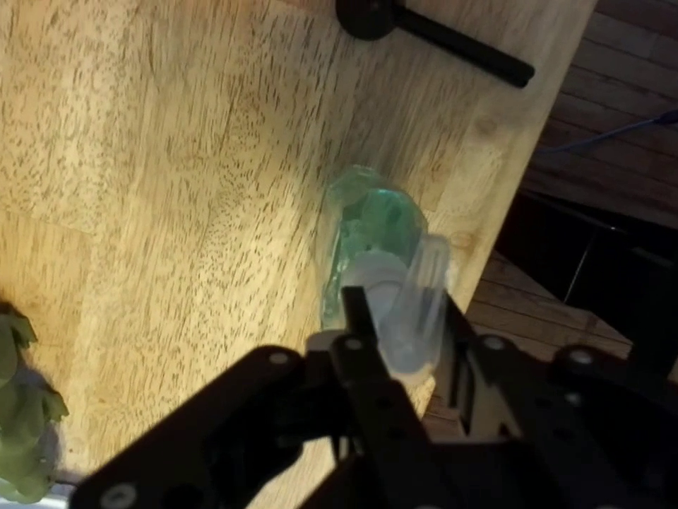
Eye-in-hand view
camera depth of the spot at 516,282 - 130 cm
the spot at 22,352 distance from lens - 32 cm
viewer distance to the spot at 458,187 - 31 cm
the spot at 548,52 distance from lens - 29 cm
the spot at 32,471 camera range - 30 cm
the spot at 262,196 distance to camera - 30 cm
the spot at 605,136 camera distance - 119 cm
